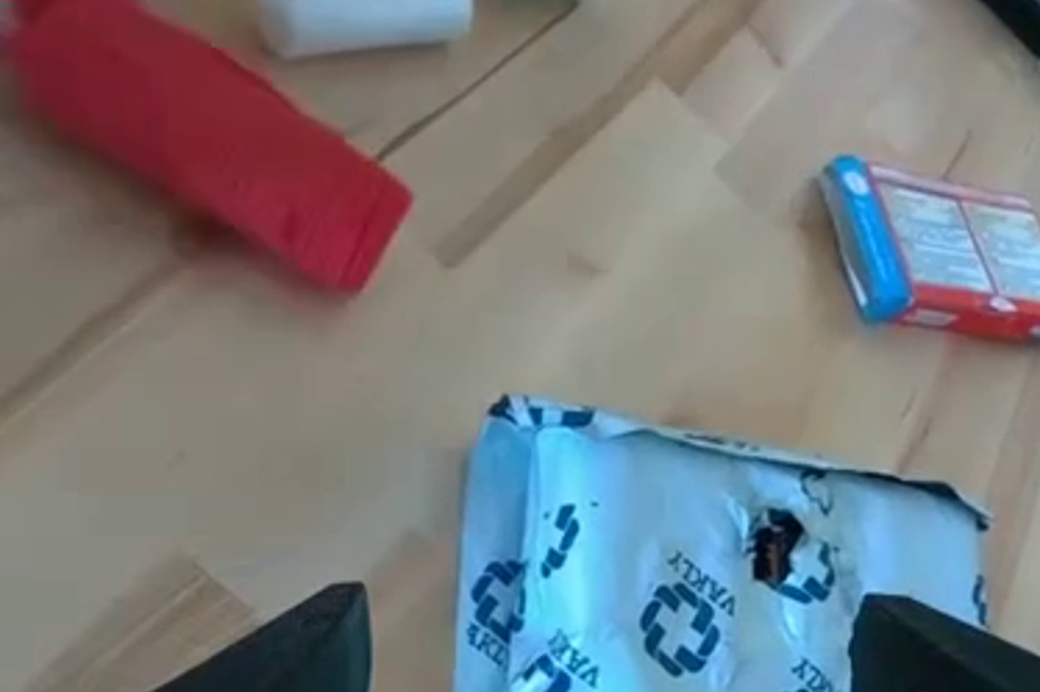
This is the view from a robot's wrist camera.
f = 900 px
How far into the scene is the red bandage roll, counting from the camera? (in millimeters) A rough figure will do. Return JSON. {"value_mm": 260}
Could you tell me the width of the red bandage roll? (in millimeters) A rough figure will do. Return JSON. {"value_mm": 43}
